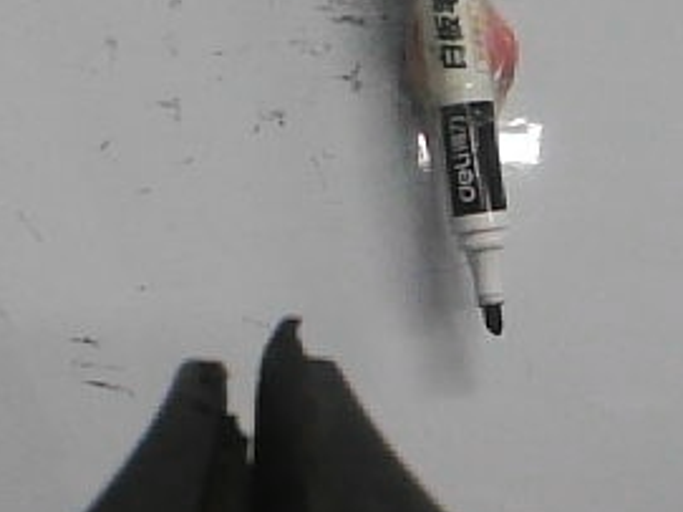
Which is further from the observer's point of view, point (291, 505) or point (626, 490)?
point (626, 490)

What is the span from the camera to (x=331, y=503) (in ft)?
0.315

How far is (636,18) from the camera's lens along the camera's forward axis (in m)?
0.338

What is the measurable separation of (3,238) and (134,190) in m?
0.039

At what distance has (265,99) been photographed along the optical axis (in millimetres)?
336

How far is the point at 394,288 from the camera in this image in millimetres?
339

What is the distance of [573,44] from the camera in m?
0.338

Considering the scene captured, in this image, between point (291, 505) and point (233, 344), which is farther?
point (233, 344)

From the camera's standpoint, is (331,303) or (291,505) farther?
(331,303)

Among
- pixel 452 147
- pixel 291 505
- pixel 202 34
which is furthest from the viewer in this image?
pixel 202 34

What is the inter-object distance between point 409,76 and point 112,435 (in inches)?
5.01

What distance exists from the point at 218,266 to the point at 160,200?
24 millimetres

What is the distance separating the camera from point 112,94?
0.336 metres

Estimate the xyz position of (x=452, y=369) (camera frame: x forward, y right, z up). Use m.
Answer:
(0.341, 0.030, -0.030)

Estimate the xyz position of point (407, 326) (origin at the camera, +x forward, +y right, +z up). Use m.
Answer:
(0.340, 0.018, -0.019)

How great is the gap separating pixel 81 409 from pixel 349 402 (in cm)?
23.8

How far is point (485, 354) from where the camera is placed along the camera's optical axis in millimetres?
341

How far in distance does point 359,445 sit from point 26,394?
250 mm

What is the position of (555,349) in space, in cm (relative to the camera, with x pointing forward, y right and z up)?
(34.1, 5.8, -2.5)

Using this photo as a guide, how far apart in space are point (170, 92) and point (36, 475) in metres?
0.111

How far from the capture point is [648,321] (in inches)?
13.43

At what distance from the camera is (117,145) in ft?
1.103

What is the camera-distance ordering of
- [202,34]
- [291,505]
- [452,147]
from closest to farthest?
[291,505], [452,147], [202,34]
